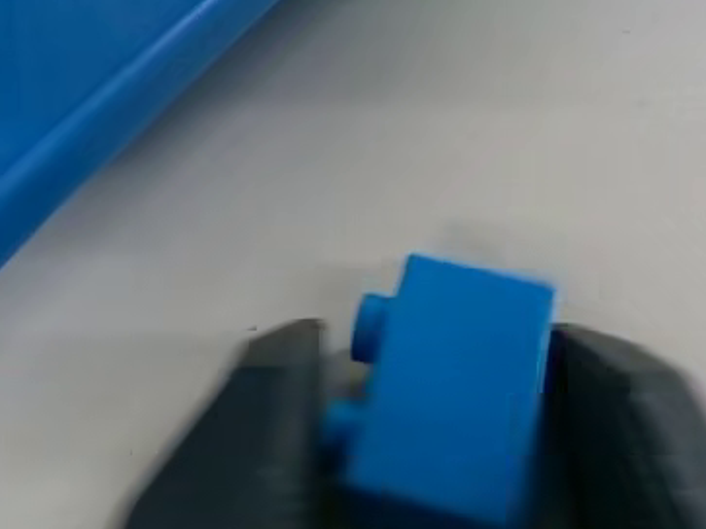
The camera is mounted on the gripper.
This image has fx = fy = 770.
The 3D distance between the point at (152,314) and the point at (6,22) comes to thirty-six millimetres.
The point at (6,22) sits eighty-three millimetres from the camera.
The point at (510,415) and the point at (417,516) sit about fifteen millimetres from each other.
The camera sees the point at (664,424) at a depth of seventy-one millimetres.
